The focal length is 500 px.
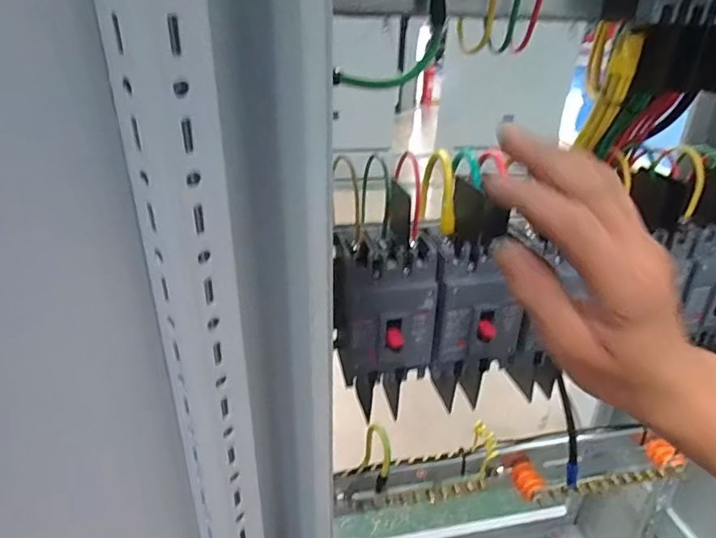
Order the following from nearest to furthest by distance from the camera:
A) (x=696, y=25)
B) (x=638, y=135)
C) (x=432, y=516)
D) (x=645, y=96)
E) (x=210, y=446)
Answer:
1. (x=210, y=446)
2. (x=696, y=25)
3. (x=645, y=96)
4. (x=638, y=135)
5. (x=432, y=516)

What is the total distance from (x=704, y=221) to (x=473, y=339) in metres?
0.25

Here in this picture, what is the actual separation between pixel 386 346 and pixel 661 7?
1.047ft

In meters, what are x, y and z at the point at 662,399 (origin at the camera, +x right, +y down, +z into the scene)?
(0.164, 0.071, 0.270)

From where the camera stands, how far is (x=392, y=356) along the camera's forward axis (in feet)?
1.40

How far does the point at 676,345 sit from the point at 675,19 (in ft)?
0.79

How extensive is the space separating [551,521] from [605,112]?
869 mm

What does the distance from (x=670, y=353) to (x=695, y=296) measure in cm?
24.9

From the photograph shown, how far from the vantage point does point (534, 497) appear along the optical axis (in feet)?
1.97

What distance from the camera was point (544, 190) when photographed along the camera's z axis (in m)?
0.24

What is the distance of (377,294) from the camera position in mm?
404

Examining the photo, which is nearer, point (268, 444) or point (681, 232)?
point (268, 444)

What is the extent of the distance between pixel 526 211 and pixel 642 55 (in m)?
0.23

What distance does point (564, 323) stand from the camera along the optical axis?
263 millimetres

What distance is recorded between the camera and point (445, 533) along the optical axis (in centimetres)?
97.0

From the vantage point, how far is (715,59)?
0.38m

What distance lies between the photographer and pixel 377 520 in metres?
1.00

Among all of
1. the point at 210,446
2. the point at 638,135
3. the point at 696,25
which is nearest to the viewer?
the point at 210,446

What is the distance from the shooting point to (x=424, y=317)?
418mm

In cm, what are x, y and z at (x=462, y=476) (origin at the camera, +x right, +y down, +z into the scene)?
(12.8, 25.5, 61.6)

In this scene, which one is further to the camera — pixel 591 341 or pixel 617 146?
pixel 617 146

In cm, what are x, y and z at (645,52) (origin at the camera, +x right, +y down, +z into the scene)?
(21.8, -16.4, 37.9)

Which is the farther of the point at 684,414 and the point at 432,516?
the point at 432,516
